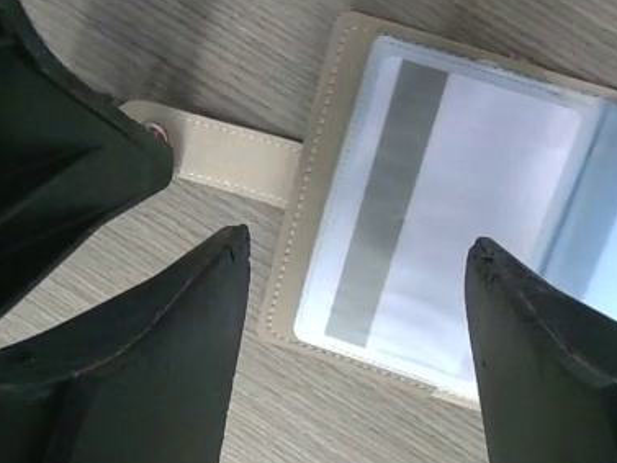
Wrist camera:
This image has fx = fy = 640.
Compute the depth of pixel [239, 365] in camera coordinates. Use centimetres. roughly 22.3 centimetres
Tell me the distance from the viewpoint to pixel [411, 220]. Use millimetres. roughly 187 millimetres
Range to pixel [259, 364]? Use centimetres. roughly 22.0 centimetres
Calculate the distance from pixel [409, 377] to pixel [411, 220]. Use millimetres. roughly 53 millimetres
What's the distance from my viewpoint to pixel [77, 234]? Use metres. roughly 0.165 metres
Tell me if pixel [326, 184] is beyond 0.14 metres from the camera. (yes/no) yes
